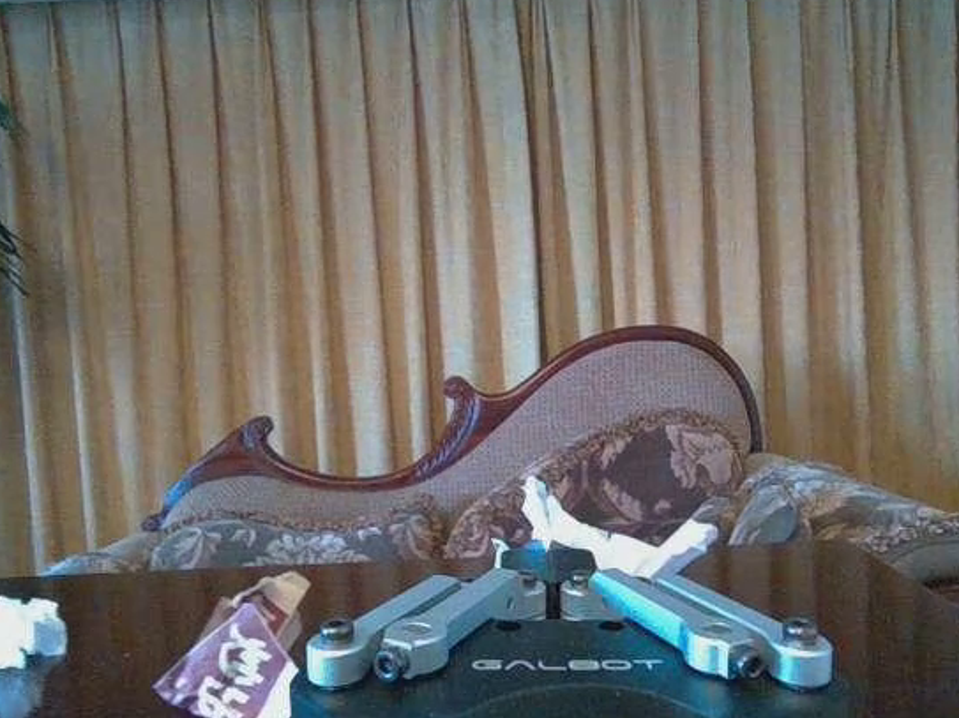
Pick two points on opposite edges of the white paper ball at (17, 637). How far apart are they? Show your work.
True span ≈ 5.4 cm
Edge pixels: (8, 596), (24, 667)
Apparent span = sqrt((24 - 8)^2 + (667 - 596)^2) = 73 px
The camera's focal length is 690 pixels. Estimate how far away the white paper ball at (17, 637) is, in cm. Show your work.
Distance from the camera = focal length * true span / apparent span = 690 * 5.4 / 73 = 51.0 cm
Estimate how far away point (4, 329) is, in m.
2.455
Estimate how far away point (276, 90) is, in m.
2.399
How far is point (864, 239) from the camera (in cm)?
239.4
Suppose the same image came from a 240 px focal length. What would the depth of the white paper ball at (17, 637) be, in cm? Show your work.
Distance from the camera = focal length * true span / apparent span = 240 * 5.4 / 73 = 17.8 cm
